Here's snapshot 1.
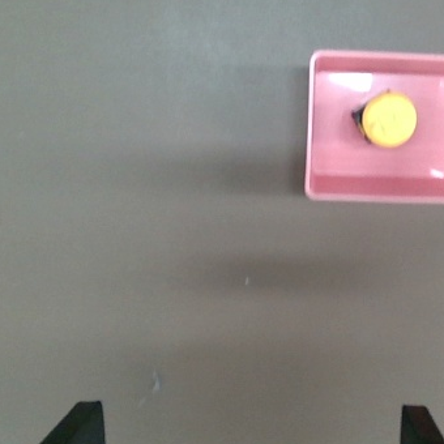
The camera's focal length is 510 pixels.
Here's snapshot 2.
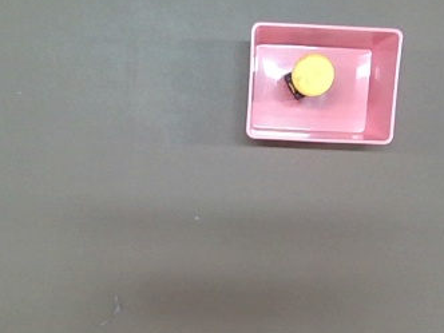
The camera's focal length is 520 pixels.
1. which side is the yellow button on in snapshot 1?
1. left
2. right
2
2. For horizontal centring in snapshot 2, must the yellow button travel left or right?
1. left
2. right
1
